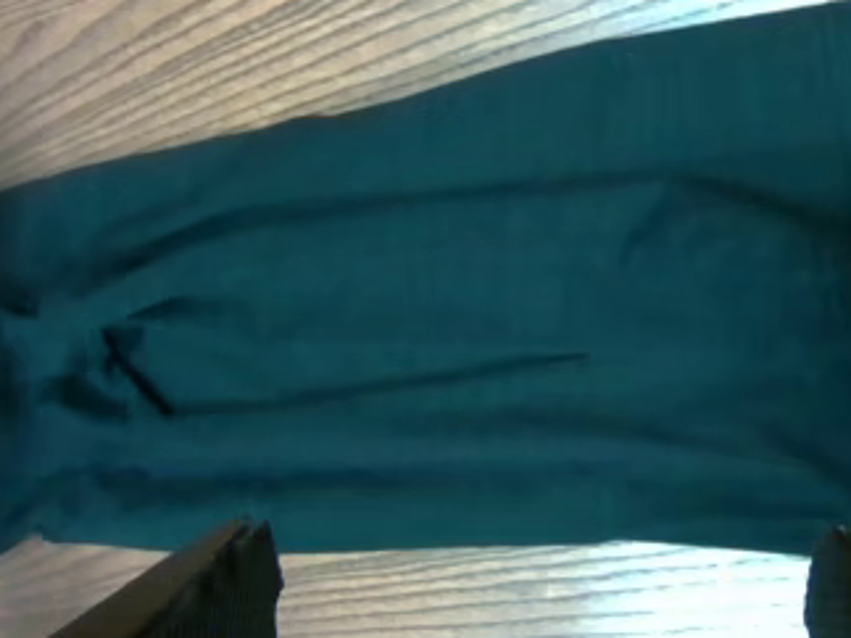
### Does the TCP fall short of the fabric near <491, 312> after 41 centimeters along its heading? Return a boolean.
false

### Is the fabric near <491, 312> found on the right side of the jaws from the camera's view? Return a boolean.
false

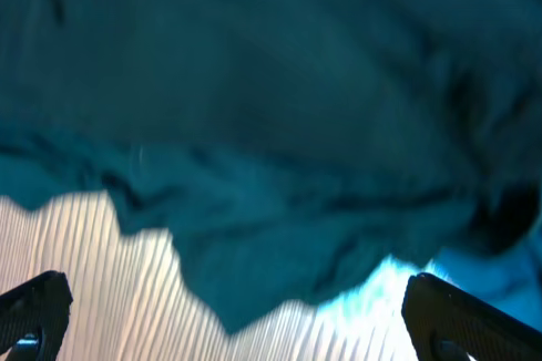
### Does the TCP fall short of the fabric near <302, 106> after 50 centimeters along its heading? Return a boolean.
false

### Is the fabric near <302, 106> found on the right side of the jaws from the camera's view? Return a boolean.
true

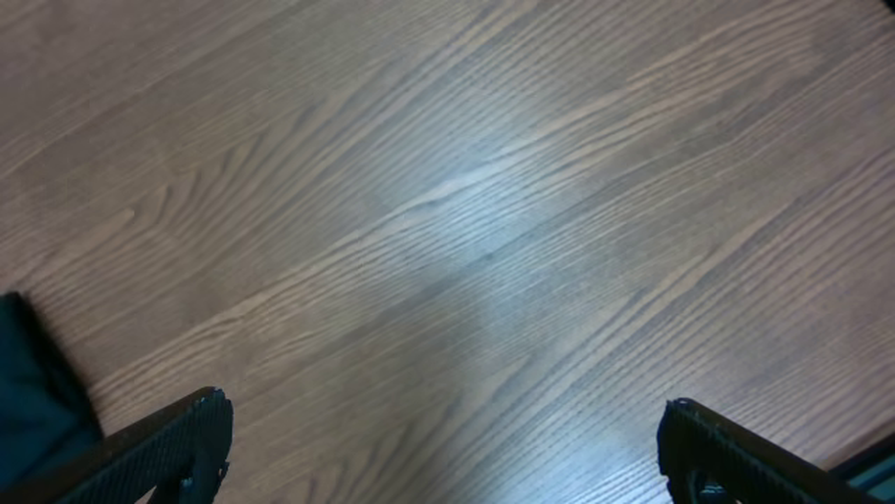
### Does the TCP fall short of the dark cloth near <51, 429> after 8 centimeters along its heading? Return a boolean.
true

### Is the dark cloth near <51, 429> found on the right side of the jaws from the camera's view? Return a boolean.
false

